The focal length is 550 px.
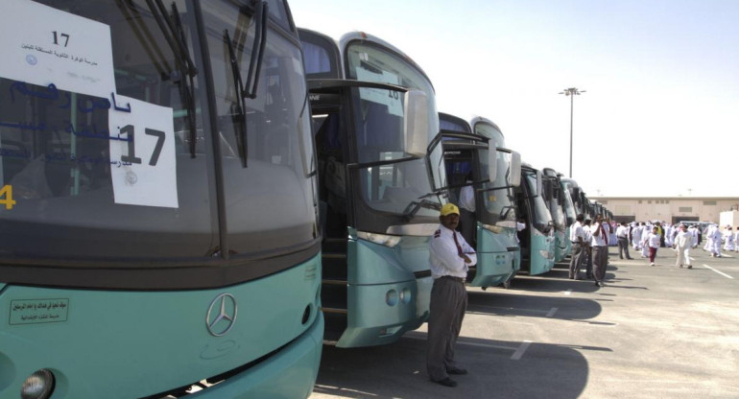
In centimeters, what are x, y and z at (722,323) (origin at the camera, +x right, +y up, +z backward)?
(599, -211, -940)

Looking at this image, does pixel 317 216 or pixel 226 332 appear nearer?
pixel 226 332

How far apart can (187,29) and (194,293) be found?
1.24 metres

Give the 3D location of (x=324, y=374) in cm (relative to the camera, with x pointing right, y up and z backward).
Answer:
(-48, -189, -596)

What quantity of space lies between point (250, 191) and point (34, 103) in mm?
1119

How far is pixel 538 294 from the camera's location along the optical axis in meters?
12.9

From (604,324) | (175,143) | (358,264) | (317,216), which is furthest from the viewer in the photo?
(604,324)

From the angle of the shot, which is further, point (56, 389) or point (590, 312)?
point (590, 312)

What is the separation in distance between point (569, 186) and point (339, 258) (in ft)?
66.7

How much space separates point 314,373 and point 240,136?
1.57 meters

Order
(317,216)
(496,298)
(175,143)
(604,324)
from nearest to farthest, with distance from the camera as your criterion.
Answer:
(175,143)
(317,216)
(604,324)
(496,298)

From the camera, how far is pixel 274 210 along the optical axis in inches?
120

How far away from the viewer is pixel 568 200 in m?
22.3

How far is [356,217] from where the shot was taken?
205 inches

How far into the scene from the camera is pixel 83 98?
210 cm

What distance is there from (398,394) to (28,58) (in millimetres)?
4386

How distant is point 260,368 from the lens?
9.34 feet

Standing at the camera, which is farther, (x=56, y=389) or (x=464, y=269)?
(x=464, y=269)

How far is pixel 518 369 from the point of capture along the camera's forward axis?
627 centimetres

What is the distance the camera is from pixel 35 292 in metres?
1.83

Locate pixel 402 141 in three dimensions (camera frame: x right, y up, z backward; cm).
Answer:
(34, 59, -565)

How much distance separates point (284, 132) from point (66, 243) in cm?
169

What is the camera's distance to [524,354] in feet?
23.0
